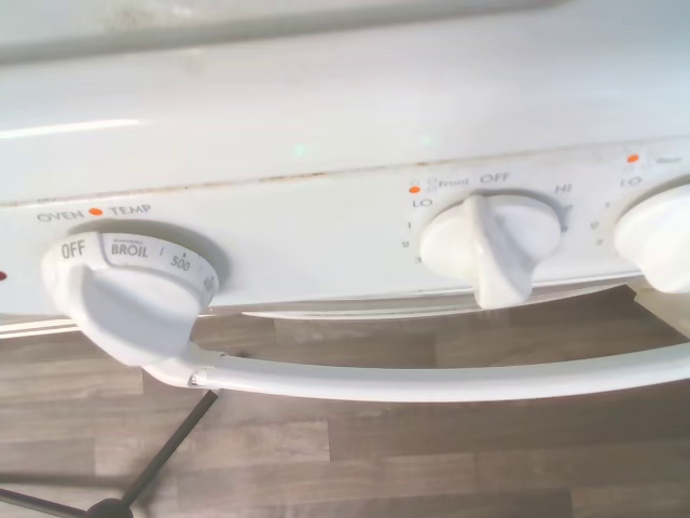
<question>How far into the scene is the surface at (199, 491), counting from the camera, in meters? Roughly is fine.</question>
<answer>1.12 metres.</answer>
<question>What's the range from the camera to the surface at (206, 210), in meters? Roughly is fine.</question>
<answer>0.22 metres.</answer>
<question>Range to the surface at (24, 346), in meters? Roughly is fine.</question>
<answer>1.14 metres.</answer>
<question>From this vantage point, how far off is the surface at (587, 440), in meters? Roughly is fine.</question>
<answer>1.10 metres.</answer>
<question>Tell me the distance from the viewpoint to the surface at (580, 315). I need it in meters. Roughly is fine.</question>
<answer>1.11 metres.</answer>
<question>What's the depth of the surface at (386, 189) in this frame, in meters? Roughly is fine.</question>
<answer>0.21 metres.</answer>
<question>how far away is the surface at (661, 91) from the camera in this shot
I need it in meters. Roughly is fine.</question>
<answer>0.18 metres.</answer>
